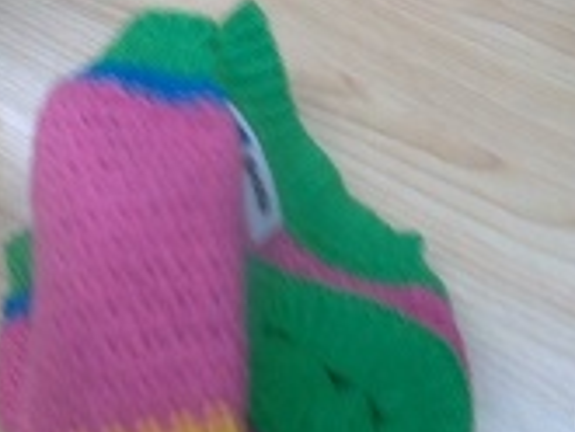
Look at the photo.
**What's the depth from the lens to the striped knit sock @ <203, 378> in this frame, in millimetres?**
129 mm

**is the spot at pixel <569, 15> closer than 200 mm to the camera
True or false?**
False

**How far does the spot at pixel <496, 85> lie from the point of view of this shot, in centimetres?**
25 cm

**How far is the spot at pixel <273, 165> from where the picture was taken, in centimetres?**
20 cm

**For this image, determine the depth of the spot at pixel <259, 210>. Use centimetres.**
19 cm

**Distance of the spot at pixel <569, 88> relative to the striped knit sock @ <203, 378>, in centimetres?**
18 cm

